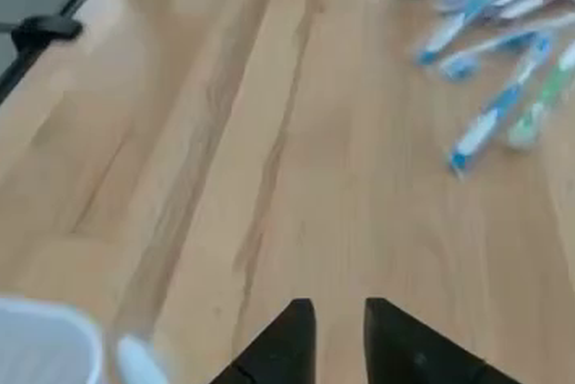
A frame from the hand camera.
Work out how far left or right the toothbrush at column 472, row 143 is from the claw. Report lengths in mm. Use a full sentence. -> The left/right gap between the gripper fingers and the toothbrush at column 472, row 143 measures 126 mm right.
Tell me the distance between the camera and the toothbrush at column 472, row 143. Report lengths in mm. Use a full sentence. -> The toothbrush at column 472, row 143 is at a depth of 383 mm.
Left or right of the claw is the white basket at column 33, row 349? Use a full sentence. -> To line up with the white basket, the gripper must shift left.
In the approach direction, what's the distance between the fingertips and the white basket? Report lengths in mm. Use a full sentence. -> The white basket lies ahead of the gripper tips, along the gripper axis, by 90 mm.
